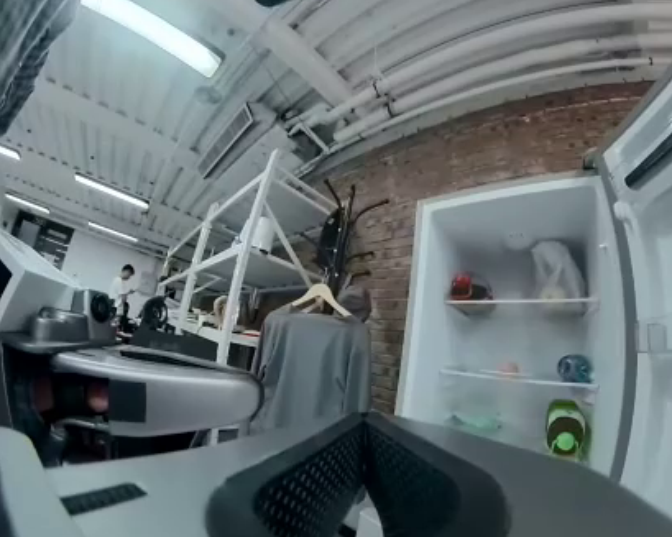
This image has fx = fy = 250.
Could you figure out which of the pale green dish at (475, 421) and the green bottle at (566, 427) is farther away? pale green dish
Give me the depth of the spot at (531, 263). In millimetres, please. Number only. 705
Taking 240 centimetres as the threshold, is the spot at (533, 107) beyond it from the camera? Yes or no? no
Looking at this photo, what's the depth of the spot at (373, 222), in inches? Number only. 62.9
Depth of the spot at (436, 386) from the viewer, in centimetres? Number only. 60.7
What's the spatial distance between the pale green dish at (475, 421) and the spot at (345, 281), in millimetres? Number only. 690
